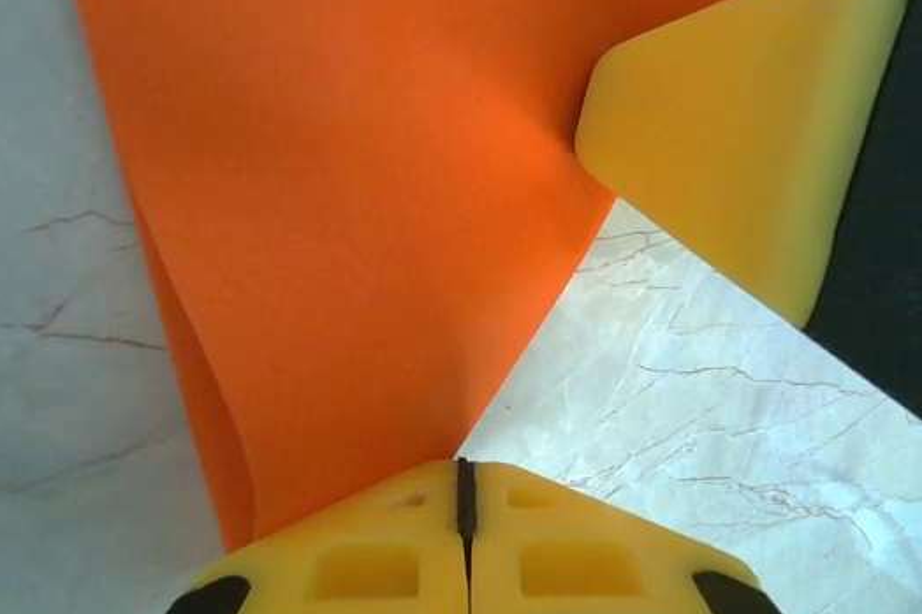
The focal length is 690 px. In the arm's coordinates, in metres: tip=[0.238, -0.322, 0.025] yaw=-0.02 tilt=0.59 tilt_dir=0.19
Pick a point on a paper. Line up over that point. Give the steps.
Paper: pixel (368, 168)
Going straight down, the gripper lands at: (437, 470)
Offset right in the picture ≈ -0.009 m
Offset up in the picture ≈ 0.046 m
Picture right, in the arm's axes = (cos(yaw), sin(yaw)) = (cos(-0.02), sin(-0.02)) = (1.000, -0.020)
Picture up, in the arm's axes = (-sin(yaw), cos(yaw)) = (0.020, 1.000)
Move = offset right × picture right + offset up × picture up = -0.009 × (1.000, -0.020) + 0.046 × (0.020, 1.000) = (-0.008, 0.046) m
Goal = tip + move = (0.238, -0.322) + (-0.008, 0.046) = (0.230, -0.276) m
Length of the move = √((-0.008)² + 0.046²) = 0.047 m
Lined up before the move (within 0.02 m)? 0.047 ≥ 0.02, so no
